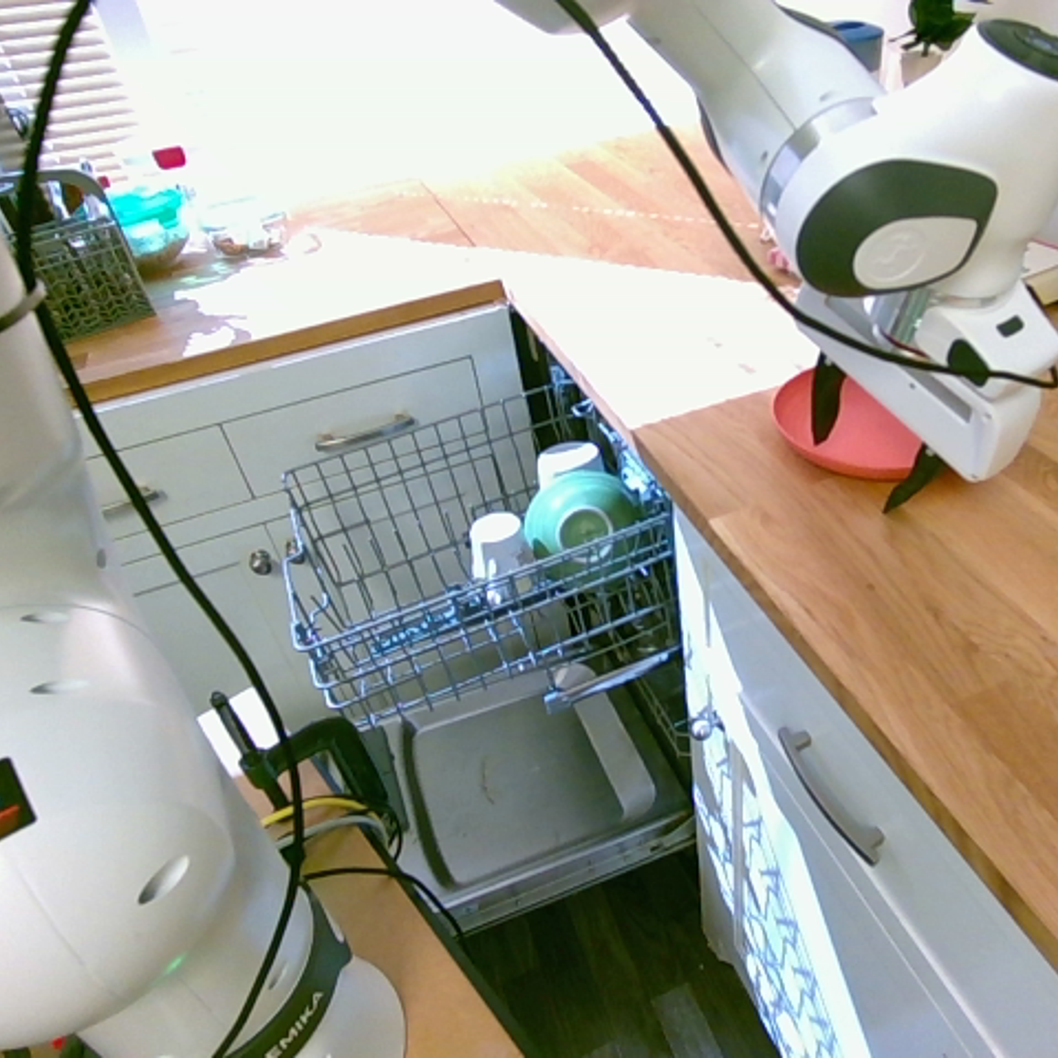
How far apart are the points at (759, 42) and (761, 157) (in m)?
0.063
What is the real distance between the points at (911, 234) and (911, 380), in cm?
16.6
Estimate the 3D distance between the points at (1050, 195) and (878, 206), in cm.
11.7
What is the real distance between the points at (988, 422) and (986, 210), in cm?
14.5
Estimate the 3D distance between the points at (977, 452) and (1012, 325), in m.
0.087
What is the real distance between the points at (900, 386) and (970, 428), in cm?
6.2
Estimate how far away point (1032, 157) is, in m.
0.446
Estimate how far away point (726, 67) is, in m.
0.476
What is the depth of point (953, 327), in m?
0.524
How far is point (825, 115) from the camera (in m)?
0.444
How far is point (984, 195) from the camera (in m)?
0.442
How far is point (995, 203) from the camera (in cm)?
45.2
